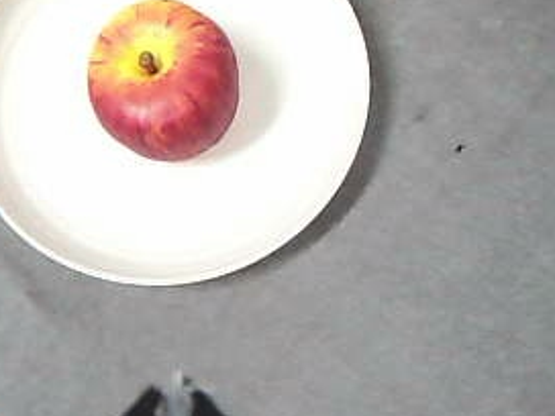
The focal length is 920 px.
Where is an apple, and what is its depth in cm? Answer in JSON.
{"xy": [164, 80], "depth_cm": 40.7}
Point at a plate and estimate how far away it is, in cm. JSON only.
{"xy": [290, 151], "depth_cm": 44.8}
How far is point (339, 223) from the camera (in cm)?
44.7
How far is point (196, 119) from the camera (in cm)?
41.2
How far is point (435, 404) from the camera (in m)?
0.420
